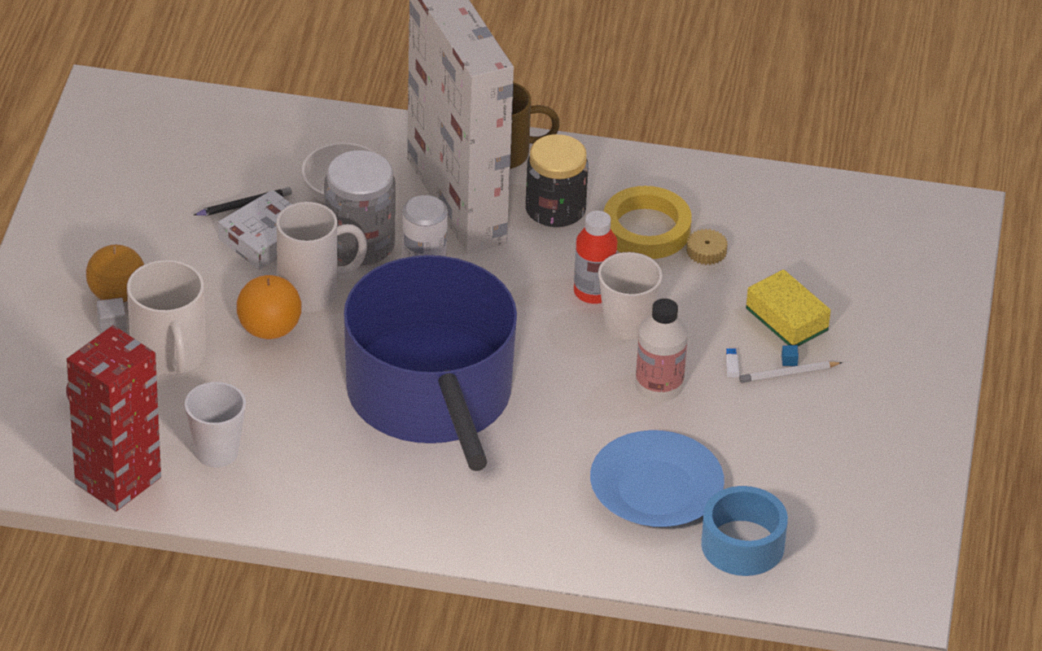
**Question:** What's the distance from my viewpoint to the surface at [339, 182]?
**Answer:** Roughly 467 cm from the viewpoint.

**Question:** the depth at the jar @ [362, 203]?
**Answer:** The camera is 467 cm from the jar @ [362, 203].

**Question:** Estimate the camera's range to the pen @ [238, 203].
**Answer:** The depth is 480 cm.

**Question:** What's the distance to the mug @ [168, 314] from the camera position?
**Answer:** 452 cm or so.

